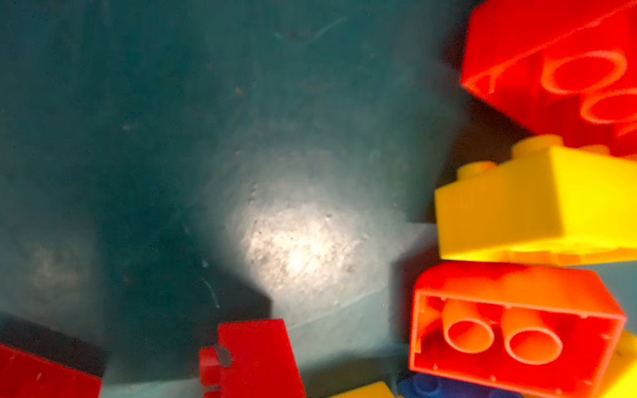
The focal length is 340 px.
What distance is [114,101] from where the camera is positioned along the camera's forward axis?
2.63 inches

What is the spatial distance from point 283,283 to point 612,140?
0.292 ft

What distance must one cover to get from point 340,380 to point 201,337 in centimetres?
5.6

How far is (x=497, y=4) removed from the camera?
0.287 feet

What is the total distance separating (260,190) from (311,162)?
0.015 metres

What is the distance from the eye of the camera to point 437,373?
0.118 meters

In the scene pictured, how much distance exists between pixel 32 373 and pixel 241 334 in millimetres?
54

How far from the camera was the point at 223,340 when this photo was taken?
0.085 meters

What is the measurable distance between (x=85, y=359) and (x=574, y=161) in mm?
128

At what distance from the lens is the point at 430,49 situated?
94mm

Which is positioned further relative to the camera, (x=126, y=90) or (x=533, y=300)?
(x=533, y=300)

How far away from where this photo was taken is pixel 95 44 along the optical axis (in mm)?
62

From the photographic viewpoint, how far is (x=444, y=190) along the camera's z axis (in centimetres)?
10.5

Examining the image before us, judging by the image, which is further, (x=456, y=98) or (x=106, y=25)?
(x=456, y=98)

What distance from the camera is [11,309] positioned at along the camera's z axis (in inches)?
2.79

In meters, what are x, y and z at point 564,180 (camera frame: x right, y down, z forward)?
(0.050, -0.003, 0.085)

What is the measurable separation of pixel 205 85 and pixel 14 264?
0.196 feet

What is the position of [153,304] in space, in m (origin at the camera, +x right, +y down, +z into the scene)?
(-0.045, 0.027, 0.086)

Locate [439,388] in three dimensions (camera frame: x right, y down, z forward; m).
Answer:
(0.040, 0.061, 0.125)

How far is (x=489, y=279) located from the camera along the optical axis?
11.2 centimetres

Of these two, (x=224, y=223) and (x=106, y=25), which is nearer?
(x=106, y=25)
